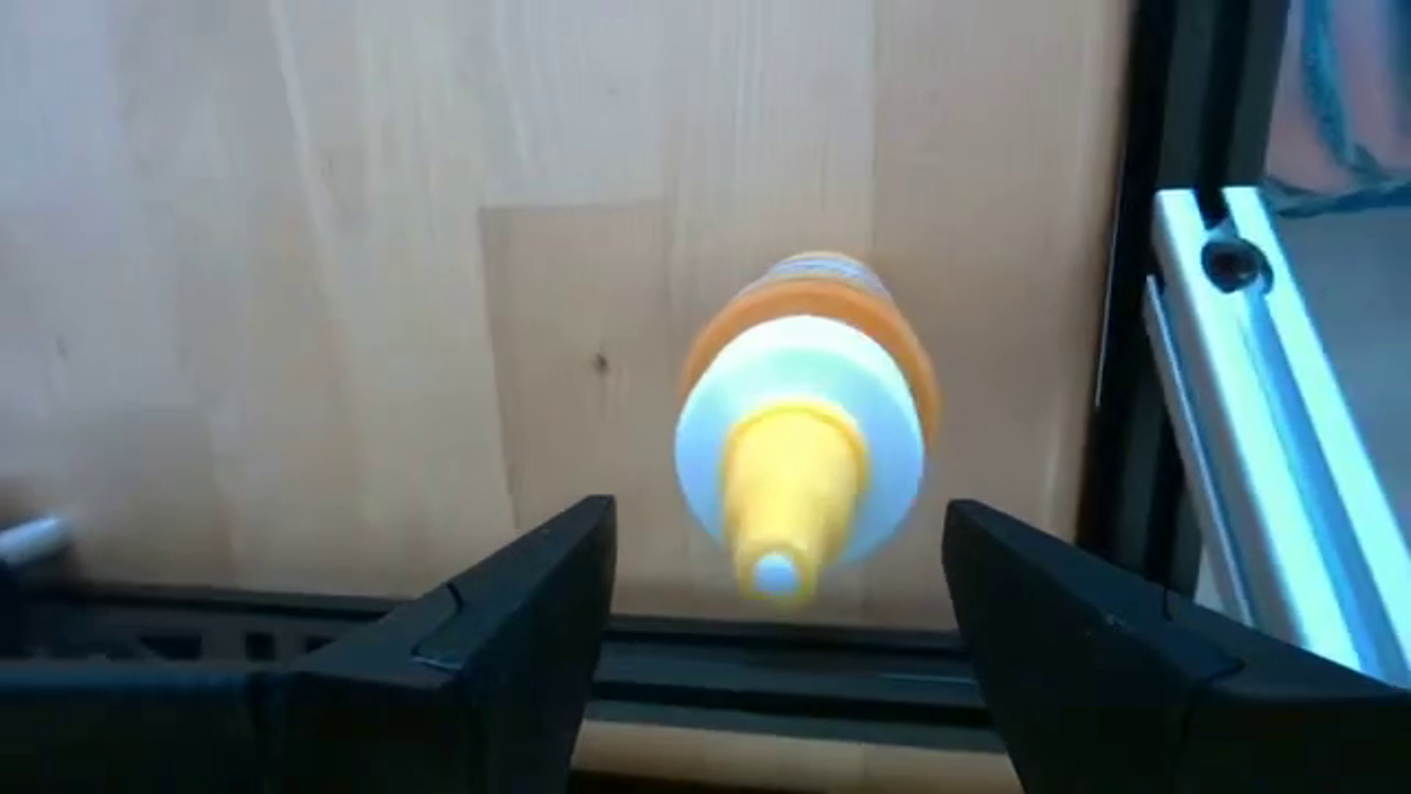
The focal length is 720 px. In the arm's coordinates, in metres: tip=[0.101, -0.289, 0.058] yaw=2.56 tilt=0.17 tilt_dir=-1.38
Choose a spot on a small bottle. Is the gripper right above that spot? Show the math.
Small bottle: at (810, 409)
Going straight down, the gripper lands at: (788, 419)
Gap right in the picture ≈ 0.003 m
Gap up in the picture ≈ 0.026 m
Picture right, in the arm's axes = (cos(yaw), sin(yaw)) = (cos(2.56), sin(2.56)) = (-0.836, 0.549)
Picture up, in the arm's axes = (-sin(yaw), cos(yaw)) = (-0.549, -0.836)
Move = gap right · picture right + gap up · picture up = 0.003 · (-0.836, 0.549) + 0.026 · (-0.549, -0.836) = (-0.017, -0.020) m
New position = tip + move = (0.101, -0.289) + (-0.017, -0.020) = (0.084, -0.309) m
Distance to move = √((-0.017)² + (-0.020)²) = 0.026 m
Lined up (within 0.02 m)? 0.026 ≥ 0.02, so no
